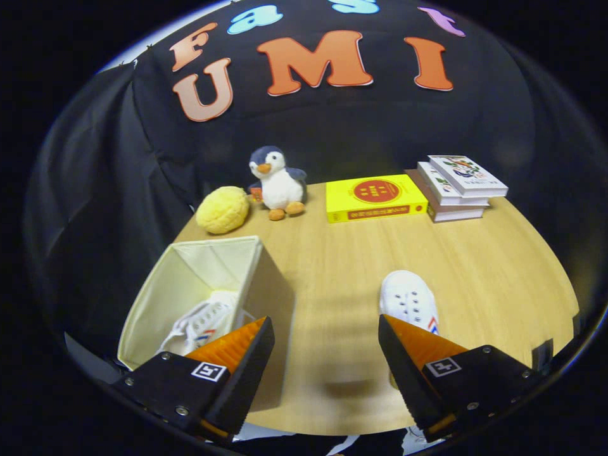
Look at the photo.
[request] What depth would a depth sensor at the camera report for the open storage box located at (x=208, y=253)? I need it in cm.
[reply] 30.9 cm
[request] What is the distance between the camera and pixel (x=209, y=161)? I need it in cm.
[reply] 85.2 cm
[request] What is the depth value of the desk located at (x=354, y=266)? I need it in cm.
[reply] 39.8 cm
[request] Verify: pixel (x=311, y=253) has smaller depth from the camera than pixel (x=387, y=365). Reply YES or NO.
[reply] NO
